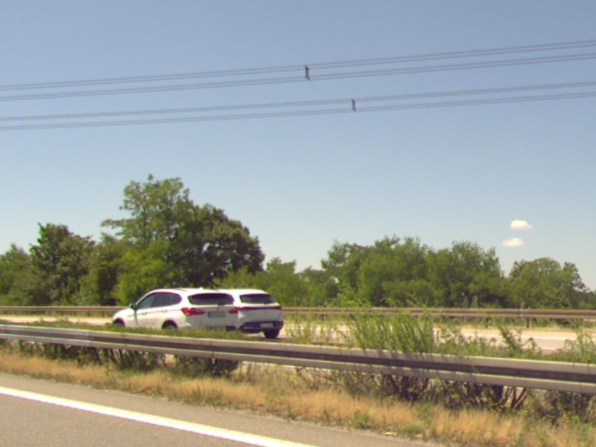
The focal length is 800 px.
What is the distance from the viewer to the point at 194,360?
13.3 metres

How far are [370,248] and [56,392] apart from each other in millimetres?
33990

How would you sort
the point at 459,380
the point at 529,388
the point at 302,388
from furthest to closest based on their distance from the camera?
the point at 302,388, the point at 459,380, the point at 529,388

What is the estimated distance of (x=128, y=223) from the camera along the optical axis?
6290 centimetres

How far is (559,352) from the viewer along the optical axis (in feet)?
27.7

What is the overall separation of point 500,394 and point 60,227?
6747cm

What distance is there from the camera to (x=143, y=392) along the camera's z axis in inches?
490

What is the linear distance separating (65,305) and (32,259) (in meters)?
7.77

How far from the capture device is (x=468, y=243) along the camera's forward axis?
3720 centimetres

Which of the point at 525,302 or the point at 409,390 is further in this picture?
the point at 525,302

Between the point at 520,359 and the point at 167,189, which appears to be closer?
the point at 520,359

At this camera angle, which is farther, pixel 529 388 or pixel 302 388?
pixel 302 388

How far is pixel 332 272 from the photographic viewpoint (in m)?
44.3

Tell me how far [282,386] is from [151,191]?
4869 centimetres

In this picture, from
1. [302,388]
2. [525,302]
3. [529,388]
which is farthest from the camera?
[525,302]

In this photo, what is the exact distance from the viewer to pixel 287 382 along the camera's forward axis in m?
12.1

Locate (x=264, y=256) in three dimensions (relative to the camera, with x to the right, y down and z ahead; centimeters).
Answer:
(-236, 250, 6160)

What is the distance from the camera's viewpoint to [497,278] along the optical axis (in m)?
35.0

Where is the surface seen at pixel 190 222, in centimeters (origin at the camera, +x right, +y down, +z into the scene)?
(-805, -4, 6378)

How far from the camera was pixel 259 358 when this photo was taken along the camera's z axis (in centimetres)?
1174

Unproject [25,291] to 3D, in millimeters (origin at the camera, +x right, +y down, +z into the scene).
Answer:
(-21957, 5497, 69780)

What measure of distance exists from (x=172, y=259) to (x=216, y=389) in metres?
47.6

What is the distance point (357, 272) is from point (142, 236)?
23.2 m
